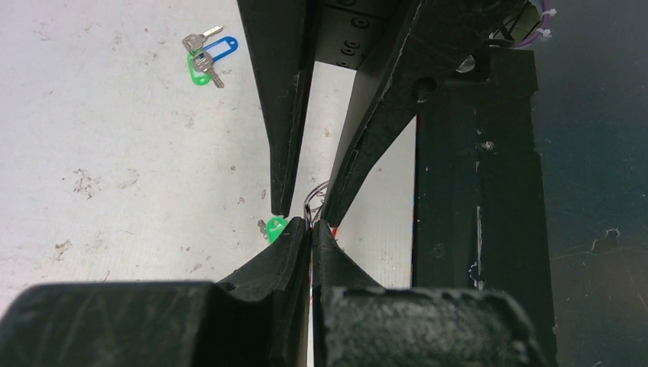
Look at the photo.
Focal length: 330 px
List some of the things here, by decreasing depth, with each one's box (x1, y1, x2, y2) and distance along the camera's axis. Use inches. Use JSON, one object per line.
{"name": "silver key", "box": [182, 25, 224, 53], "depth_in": 15.8}
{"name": "silver key", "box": [191, 51, 225, 88], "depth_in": 15.3}
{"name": "green key tag", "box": [186, 54, 211, 86], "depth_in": 15.2}

